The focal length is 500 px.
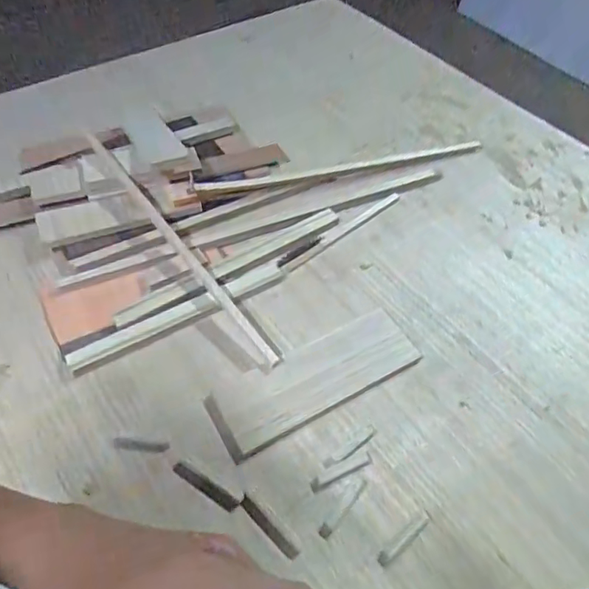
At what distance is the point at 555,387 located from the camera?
71.0 cm

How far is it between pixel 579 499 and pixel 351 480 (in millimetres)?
283

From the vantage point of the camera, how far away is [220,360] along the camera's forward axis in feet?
2.290

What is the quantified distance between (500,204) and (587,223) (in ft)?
0.534

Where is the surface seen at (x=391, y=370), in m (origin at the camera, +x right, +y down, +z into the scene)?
(0.138, 0.108, 0.713)

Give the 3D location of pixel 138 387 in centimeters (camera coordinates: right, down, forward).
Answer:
(-21.2, 12.6, 67.9)

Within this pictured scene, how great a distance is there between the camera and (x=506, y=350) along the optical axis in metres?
0.744

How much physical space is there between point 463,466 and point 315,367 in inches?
9.02

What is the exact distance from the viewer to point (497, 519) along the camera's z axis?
606 mm

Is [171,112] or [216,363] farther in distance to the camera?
[171,112]

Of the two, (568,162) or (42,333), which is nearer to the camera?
(42,333)

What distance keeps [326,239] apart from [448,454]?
0.395m

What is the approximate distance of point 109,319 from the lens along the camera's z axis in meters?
0.749

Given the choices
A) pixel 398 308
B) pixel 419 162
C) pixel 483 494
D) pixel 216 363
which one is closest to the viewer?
pixel 483 494

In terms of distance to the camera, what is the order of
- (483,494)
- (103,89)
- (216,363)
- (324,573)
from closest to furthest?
(324,573) → (483,494) → (216,363) → (103,89)

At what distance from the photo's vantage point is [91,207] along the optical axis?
2.749ft

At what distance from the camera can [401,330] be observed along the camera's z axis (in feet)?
2.474

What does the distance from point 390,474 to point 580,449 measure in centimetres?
25.9

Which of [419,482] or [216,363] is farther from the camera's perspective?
[216,363]

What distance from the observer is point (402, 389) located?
27.51 inches

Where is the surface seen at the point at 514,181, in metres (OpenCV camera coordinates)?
(0.425, -0.219, 0.966)

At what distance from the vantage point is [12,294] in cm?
76.0

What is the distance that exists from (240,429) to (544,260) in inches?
23.47
